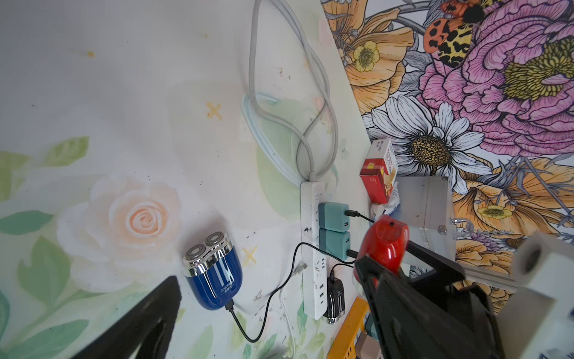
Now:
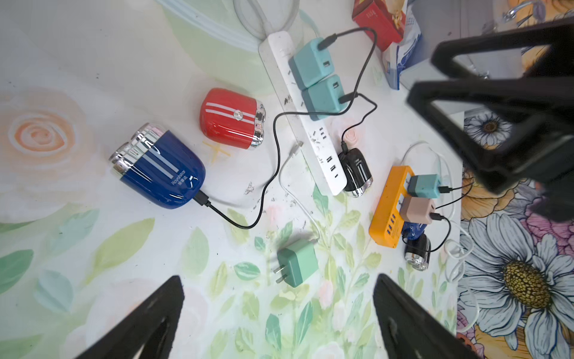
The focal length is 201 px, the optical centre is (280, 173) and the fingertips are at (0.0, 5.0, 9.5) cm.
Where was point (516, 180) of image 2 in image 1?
out of view
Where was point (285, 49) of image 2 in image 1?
[319, 195]
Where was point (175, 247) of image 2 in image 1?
[188, 342]
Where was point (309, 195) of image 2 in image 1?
[295, 311]
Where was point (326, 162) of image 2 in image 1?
[318, 289]
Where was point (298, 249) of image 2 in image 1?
out of view
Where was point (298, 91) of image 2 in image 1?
[317, 227]
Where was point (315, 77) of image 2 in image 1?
[336, 228]
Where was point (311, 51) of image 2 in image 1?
[339, 212]
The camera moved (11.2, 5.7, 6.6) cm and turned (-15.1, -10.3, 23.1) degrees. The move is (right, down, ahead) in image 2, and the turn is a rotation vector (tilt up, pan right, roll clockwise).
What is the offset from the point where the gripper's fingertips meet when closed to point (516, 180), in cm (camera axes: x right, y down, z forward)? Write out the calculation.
Match in image 1: out of view, so can't triangulate
Depth ≈ 12.1 cm
Right of the camera = (x - centre x) × depth / focal length = (516 - 280) × 12.1 / 201 = 14.2 cm
Down from the camera = (y - centre y) × depth / focal length = (180 - 173) × 12.1 / 201 = 0.4 cm
Offset = (right, down, depth) - fingertips = (14.2, 0.4, 12.1) - (0.0, 5.0, 9.5) = (14.2, -4.6, 2.6) cm
If I closed now, would that point be between the fingertips? no
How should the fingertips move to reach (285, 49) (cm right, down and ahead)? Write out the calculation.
Match in image 1: (319, 195)
Lens distortion: small
Without the rotation = (319, 195) rotated by (15.1, 10.3, -23.1) degrees = (354, 117)
Shift in x = 354 - 285 = 69 px
Pixels from centre = 354 - 280 = 74 px
Depth = (focal length × move right - pixels from centre × move ahead) / shift = (201 × 11.2 - 74 × 6.6) / 69 = (2251.2 - 488.4) / 69 = 1762.8 / 69 = 25.5 cm
Right of the camera ≈ 0.6 cm
Down from the camera ≈ -14.7 cm
Offset = (right, down, depth) - fingertips = (0.6, -14.7, 25.5) - (0.0, 5.0, 9.5) = (0.6, -19.7, 16.0) cm
If I closed now, would that point be between the fingertips? no
